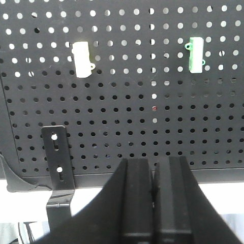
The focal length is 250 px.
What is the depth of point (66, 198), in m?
0.332
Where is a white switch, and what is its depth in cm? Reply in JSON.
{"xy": [83, 59], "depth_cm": 27.7}
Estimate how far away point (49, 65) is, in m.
0.297
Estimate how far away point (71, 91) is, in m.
0.307
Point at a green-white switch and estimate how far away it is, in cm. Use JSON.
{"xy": [196, 55], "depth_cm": 27.8}
